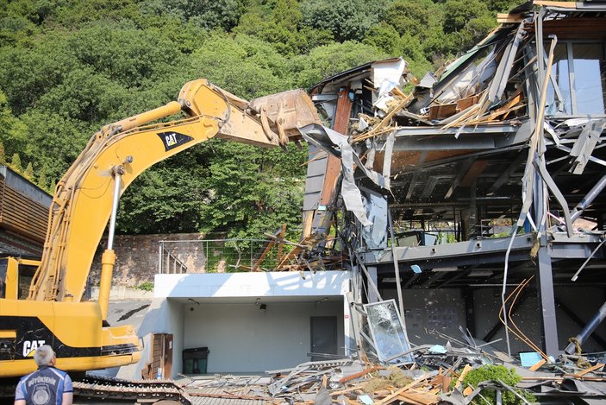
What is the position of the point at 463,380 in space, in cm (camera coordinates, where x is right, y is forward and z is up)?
(284, 1003, -315)

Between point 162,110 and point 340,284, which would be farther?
point 340,284

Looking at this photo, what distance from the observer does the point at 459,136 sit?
528 inches

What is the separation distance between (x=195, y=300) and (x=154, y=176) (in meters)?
11.6

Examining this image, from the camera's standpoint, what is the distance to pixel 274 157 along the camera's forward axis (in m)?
28.7

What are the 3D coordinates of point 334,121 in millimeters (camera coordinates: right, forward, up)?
(1011, 18438, 2640)

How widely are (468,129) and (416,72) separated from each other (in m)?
29.6

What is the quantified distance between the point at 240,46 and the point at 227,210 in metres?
19.1

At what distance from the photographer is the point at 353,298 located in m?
15.6

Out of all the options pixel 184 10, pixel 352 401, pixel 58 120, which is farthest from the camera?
pixel 184 10

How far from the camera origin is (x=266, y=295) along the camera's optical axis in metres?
16.3

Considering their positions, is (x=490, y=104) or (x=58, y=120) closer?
(x=490, y=104)

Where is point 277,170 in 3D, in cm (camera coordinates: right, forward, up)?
(-133, 2908, 164)

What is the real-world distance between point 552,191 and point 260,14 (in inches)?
1888

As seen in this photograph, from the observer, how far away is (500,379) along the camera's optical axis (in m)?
9.58

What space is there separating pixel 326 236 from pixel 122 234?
599 inches

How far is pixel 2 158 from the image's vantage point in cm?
2458

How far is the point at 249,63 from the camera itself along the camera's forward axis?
1492 inches

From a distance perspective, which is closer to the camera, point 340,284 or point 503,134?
point 503,134

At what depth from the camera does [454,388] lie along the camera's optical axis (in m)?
9.88

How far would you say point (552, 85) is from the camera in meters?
13.3

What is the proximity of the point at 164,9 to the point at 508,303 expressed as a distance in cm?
4417

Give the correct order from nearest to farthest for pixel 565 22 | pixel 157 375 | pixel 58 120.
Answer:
1. pixel 565 22
2. pixel 157 375
3. pixel 58 120
